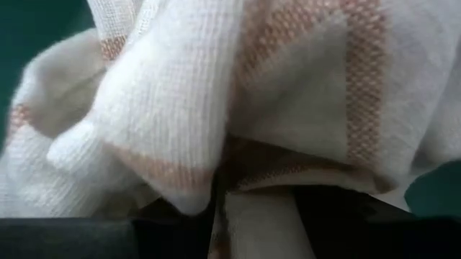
From the fingertips, the distance to the towel @ (258, 96) comes to 56 mm.
